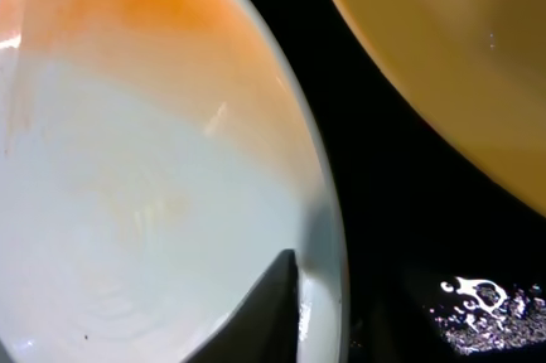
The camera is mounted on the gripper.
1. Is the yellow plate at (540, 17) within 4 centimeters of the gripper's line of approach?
No
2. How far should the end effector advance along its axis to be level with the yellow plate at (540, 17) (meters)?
Roughly 0.006 meters
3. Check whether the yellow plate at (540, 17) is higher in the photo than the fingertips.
Yes
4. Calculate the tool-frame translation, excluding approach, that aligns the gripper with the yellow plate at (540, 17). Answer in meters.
Right by 0.040 meters; up by 0.060 meters
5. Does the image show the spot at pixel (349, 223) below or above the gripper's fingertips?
Above
